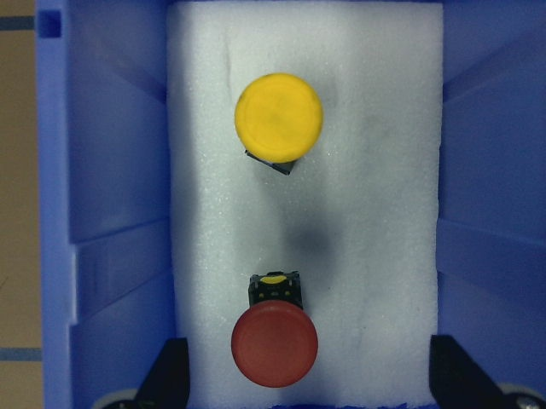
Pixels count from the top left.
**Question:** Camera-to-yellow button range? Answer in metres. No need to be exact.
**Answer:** 0.17

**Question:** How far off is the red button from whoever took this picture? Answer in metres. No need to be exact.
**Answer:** 0.17

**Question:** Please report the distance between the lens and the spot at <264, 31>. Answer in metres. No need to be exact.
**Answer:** 0.25

